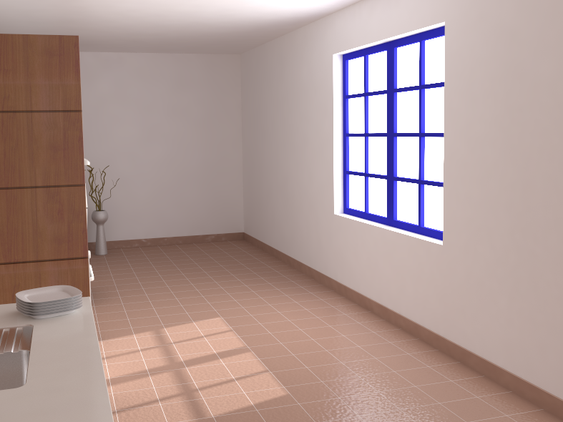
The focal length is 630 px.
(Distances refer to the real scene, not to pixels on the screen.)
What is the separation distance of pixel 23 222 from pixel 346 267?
3.05 meters

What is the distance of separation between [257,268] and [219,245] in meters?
1.50

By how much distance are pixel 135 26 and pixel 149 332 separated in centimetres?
298

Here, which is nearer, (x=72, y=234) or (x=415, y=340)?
(x=72, y=234)

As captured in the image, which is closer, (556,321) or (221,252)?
(556,321)

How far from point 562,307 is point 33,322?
2503 mm

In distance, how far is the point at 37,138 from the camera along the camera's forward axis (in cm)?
329

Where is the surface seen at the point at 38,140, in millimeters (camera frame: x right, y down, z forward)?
(-1285, -373, 3296)

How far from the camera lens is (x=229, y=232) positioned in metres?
8.63

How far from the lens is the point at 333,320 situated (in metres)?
4.97

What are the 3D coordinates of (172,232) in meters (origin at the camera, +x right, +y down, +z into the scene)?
(-1.45, 0.28, 8.36)

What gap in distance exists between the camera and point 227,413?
3363 millimetres

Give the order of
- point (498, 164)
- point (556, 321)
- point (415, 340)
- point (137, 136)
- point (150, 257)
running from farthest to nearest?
1. point (137, 136)
2. point (150, 257)
3. point (415, 340)
4. point (498, 164)
5. point (556, 321)

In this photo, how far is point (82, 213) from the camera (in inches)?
134

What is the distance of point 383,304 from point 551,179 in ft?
6.70

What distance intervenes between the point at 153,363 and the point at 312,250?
8.58 feet

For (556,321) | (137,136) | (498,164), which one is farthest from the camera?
(137,136)

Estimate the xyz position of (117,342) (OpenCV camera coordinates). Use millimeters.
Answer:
(-1160, 934, 4469)

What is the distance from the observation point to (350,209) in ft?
18.7

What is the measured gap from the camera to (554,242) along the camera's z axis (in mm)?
3277

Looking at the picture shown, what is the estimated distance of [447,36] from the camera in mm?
4017

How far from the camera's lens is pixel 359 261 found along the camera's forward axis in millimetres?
5382

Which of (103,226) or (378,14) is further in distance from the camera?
(103,226)
